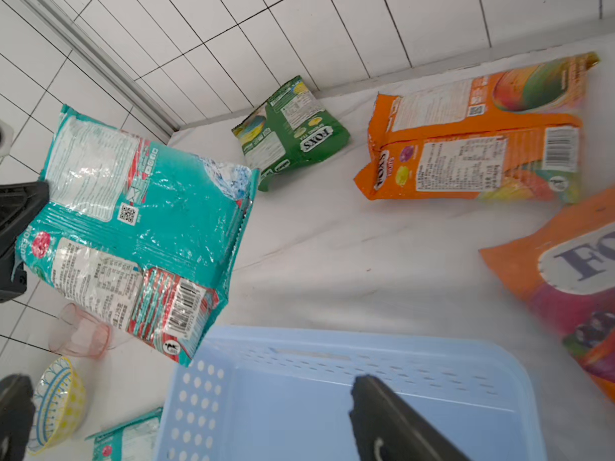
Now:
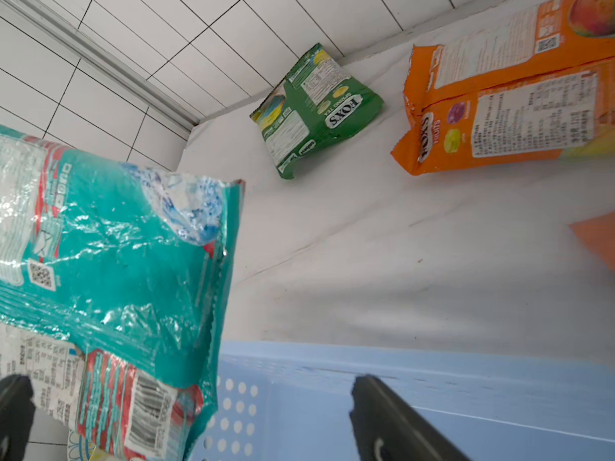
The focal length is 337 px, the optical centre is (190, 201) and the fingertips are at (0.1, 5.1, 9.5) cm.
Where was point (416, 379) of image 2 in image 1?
[362, 357]
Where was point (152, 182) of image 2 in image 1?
[210, 164]
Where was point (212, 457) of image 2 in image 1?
[181, 427]
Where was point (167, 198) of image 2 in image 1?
[218, 173]
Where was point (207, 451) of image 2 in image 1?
[177, 422]
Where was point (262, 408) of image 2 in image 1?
[226, 390]
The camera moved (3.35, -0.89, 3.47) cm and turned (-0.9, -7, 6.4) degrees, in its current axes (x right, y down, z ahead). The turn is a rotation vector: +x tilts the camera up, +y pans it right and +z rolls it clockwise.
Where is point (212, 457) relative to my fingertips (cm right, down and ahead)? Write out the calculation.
In image 1: (181, 427)
Lens distortion: small
With the camera's turn undone = (181, 427) rotated by (0.9, 7, -6.4) degrees = (247, 419)
Shift in y = 419 - 457 = -38 px
Pixels from centre = 419 - 201 = 218 px
Depth = (focal length * move down - pixels from centre * move ahead) / shift = (337 * (-0.89) - 218 * 3.47) / (-38) = (-299.93 - 756.46) / (-38) = -1056.39 / (-38) = 27.8 cm
Right of the camera ≈ 1.8 cm
Down from the camera ≈ 19.7 cm
From the fingertips = (right, down, depth) - fingertips = (1.8, 19.7, 27.8) - (0.1, 5.1, 9.5) = (1.7, 14.6, 18.3) cm
Between the fingers? no
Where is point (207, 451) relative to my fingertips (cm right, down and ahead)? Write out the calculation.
In image 1: (177, 422)
Lens distortion: small
With the camera's turn undone = (177, 422) rotated by (0.9, 7, -6.4) degrees = (242, 414)
Shift in y = 414 - 451 = -37 px
Pixels from centre = 414 - 201 = 213 px
Depth = (focal length * move down - pixels from centre * move ahead) / shift = (337 * (-0.89) - 213 * 3.47) / (-37) = (-299.93 - 739.11) / (-37) = -1039.04 / (-37) = 28.1 cm
Right of the camera ≈ 1.4 cm
Down from the camera ≈ 19.5 cm
From the fingertips = (right, down, depth) - fingertips = (1.4, 19.5, 28.1) - (0.1, 5.1, 9.5) = (1.3, 14.4, 18.6) cm
Between the fingers? no
